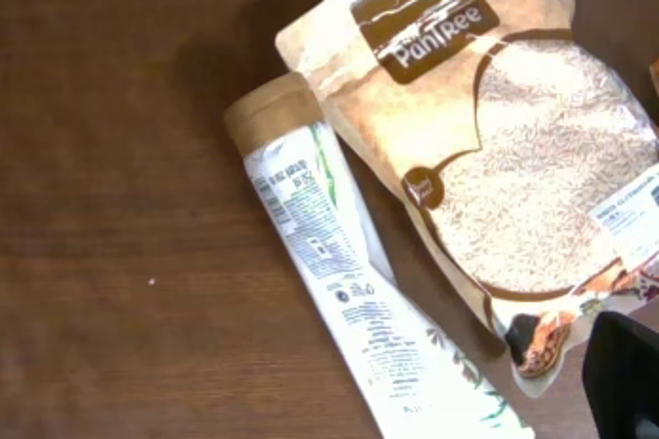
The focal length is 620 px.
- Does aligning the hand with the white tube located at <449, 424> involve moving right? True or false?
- true
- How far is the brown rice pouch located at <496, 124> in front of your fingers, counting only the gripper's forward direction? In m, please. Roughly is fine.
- 0.23 m
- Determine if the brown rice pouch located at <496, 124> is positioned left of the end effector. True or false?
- false
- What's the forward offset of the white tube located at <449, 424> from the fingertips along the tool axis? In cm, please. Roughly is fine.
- 14 cm
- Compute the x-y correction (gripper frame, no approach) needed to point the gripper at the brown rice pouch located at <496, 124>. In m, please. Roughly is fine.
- 0.11 m to the right, then 0.07 m down
